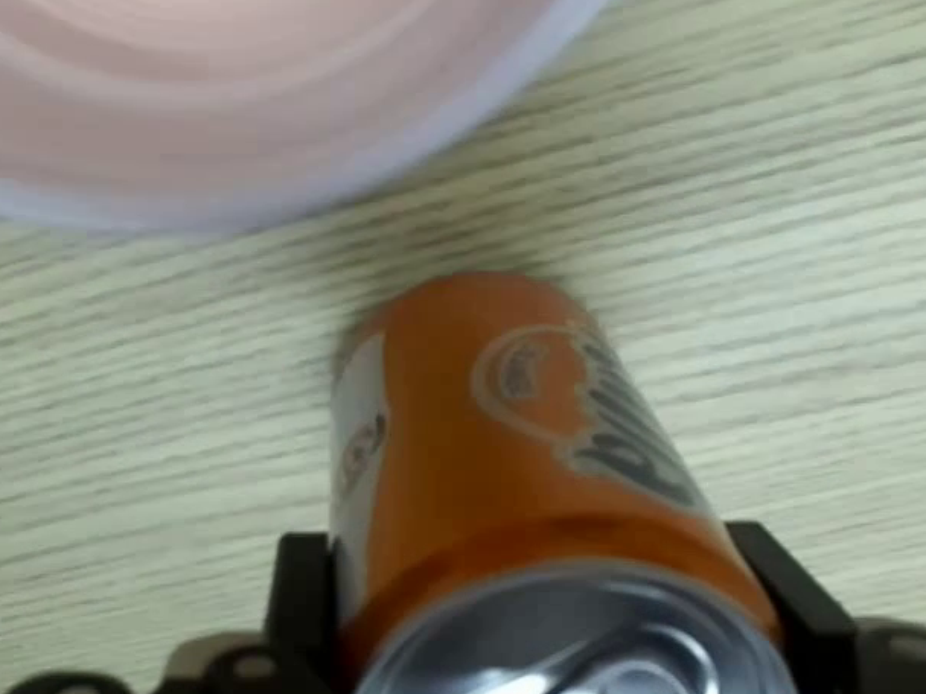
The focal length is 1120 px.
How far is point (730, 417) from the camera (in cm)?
22.2
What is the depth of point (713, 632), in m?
0.12
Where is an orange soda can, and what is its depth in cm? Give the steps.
Pixel: (503, 420)
Edge pixels: (336, 578), (730, 540)
Size in the image = sqrt((730 - 336)^2 + (578 - 540)^2) = 396 px
Real size ≈ 4.7 cm
Distance from the camera = focal length * real size / size in the image = 1120 * 4.7 / 396 = 13.3 cm
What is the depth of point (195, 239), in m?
0.21
